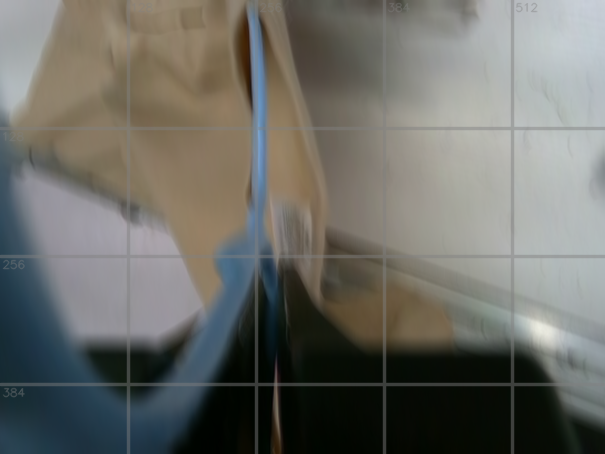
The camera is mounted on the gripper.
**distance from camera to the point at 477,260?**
11.9 inches.

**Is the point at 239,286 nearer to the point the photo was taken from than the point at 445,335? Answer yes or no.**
Yes.

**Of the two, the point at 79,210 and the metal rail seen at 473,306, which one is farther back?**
The point at 79,210.

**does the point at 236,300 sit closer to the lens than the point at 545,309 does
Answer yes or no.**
Yes.

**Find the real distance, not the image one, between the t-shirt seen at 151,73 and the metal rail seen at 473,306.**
11.3 inches.

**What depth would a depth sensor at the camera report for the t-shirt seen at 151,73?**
12.6 inches.

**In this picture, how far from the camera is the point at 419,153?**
12.4 inches.

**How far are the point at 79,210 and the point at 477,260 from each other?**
14.2 inches.

